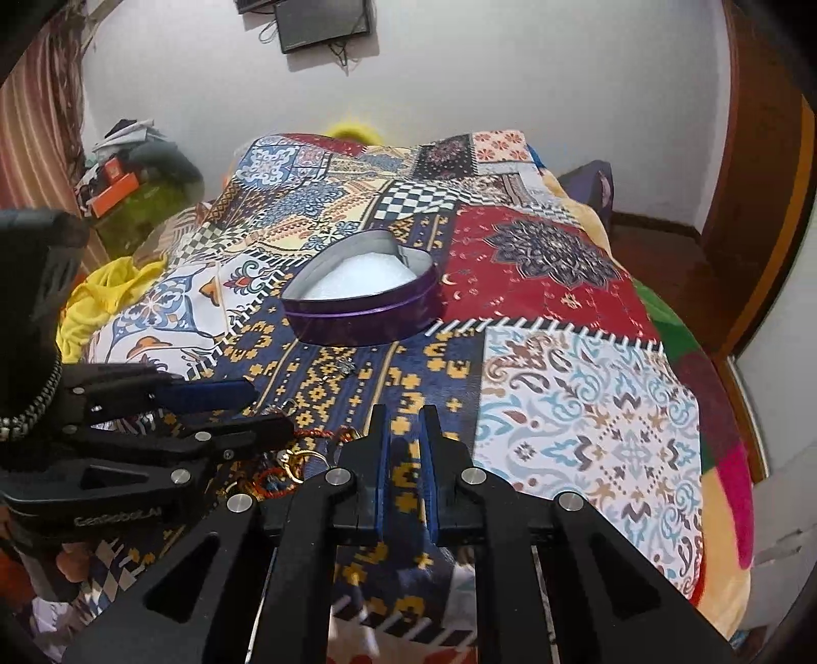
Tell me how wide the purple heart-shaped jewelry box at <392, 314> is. 9.8 cm
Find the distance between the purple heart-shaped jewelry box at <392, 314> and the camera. 17.9 cm
